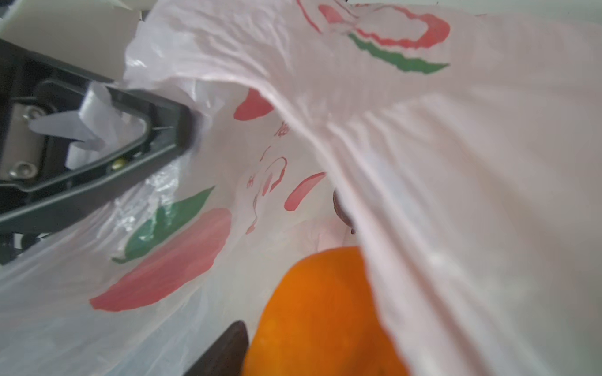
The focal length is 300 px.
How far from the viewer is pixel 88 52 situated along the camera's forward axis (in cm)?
16.4

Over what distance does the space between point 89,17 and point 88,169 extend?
0.085 metres

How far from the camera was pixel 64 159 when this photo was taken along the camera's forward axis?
0.462ft

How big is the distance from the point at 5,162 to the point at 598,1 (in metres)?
0.449

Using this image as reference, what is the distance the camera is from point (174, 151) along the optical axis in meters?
0.115

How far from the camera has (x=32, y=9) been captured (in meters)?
0.146

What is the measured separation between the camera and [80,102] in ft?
0.446

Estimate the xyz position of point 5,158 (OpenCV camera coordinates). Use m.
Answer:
(-0.110, -0.011, 0.132)

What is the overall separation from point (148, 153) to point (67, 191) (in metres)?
0.037

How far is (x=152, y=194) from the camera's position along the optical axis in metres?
0.130

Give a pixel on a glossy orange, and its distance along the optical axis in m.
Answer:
[318,334], 0.070 m

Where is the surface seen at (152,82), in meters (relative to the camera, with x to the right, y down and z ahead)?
(-0.051, -0.036, 0.113)

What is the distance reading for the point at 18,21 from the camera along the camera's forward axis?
144mm

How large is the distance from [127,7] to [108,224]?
0.104 meters

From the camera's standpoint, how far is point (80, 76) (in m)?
0.132

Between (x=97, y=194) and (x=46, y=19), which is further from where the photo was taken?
(x=46, y=19)
